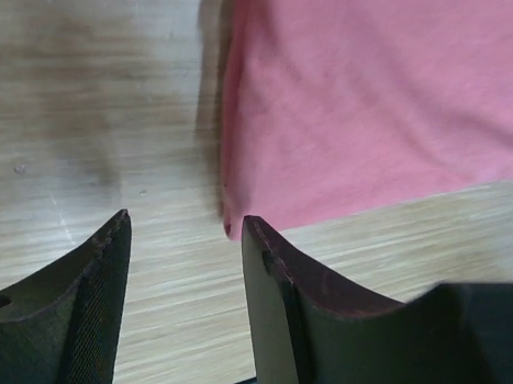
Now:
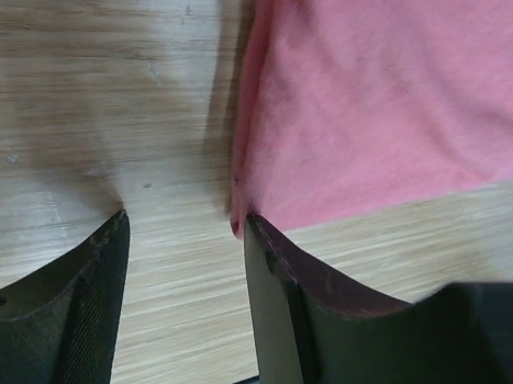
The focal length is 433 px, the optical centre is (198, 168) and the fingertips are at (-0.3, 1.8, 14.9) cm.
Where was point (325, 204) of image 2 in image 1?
[310, 207]
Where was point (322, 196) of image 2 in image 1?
[306, 199]
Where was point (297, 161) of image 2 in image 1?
[278, 167]
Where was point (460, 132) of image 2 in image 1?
[434, 137]
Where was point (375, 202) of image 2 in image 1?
[360, 204]
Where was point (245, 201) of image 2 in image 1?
[234, 204]
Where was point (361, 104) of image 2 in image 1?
[335, 114]
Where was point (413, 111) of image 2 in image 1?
[386, 119]
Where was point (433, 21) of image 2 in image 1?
[397, 37]
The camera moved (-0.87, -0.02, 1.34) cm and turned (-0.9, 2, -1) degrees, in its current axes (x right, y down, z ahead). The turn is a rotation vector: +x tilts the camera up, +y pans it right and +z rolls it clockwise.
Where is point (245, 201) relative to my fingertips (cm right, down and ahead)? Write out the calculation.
In image 1: (234, 204)
Lens distortion: small
Without the rotation = (234, 204) rotated by (0.9, -2, 1) degrees = (218, 198)
Shift in x = 218 - 245 = -27 px
Pixels from centre = 218 - 198 = 20 px
Depth = (focal length · move right - pixels from centre · move ahead) / shift = (433 · (-0.87) - 20 · 1.34) / (-27) = (-376.71 - 26.8) / (-27) = -403.51 / (-27) = 14.9 cm
Right of the camera = (x - centre x) · depth / focal length = (245 - 198) · 14.9 / 433 = 1.6 cm
Down from the camera = (y - centre y) · depth / focal length = (201 - 168) · 14.9 / 433 = 1.1 cm
From the fingertips = (right, down, depth) - fingertips = (1.6, 1.1, 14.9) - (-0.3, 1.8, 14.9) = (1.9, -0.7, 0.0) cm
Between the fingers? maybe
